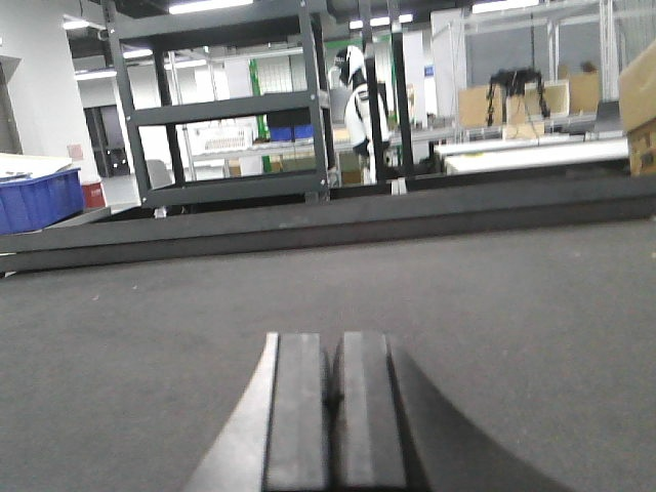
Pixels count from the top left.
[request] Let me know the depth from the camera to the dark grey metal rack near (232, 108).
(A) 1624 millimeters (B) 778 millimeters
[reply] A
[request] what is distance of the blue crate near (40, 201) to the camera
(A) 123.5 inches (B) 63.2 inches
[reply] B
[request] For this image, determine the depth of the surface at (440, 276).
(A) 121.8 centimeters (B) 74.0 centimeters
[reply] B
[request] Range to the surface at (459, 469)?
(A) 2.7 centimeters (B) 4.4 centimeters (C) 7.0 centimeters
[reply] C
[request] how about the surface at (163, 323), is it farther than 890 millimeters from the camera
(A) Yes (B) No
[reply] B
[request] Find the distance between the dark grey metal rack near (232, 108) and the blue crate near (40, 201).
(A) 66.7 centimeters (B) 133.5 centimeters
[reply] A
